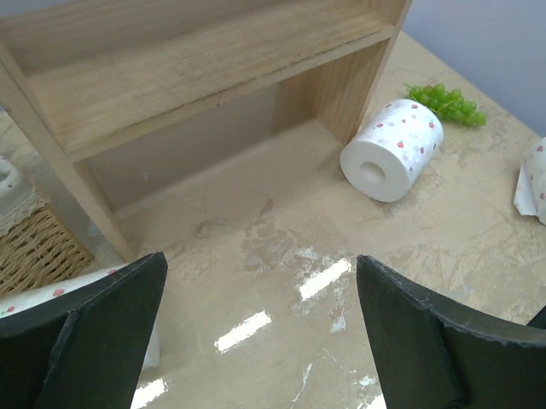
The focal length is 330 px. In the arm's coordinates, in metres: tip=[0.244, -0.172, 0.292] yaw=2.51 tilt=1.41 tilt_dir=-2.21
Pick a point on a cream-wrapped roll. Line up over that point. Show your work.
Cream-wrapped roll: pixel (384, 159)
Going straight down, the gripper lands at: (250, 359)
Gap right in the image ≈ 0.169 m
Gap up in the image ≈ 0.236 m
Image right, in the arm's axes = (cos(yaw), sin(yaw)) = (cos(2.51), sin(2.51)) = (-0.807, 0.590)
Image up, in the arm's axes = (-sin(yaw), cos(yaw)) = (-0.590, -0.807)
Move = gap right × image right + gap up × image up = 0.169 × (-0.807, 0.590) + 0.236 × (-0.590, -0.807) = (-0.276, -0.091) m
Goal = tip + move = (0.244, -0.172) + (-0.276, -0.091) = (-0.032, -0.263) m
Length of the move = √((-0.276)² + (-0.091)²) = 0.291 m
Lined up before moving (within 0.02 m)? 0.291 ≥ 0.02, so no
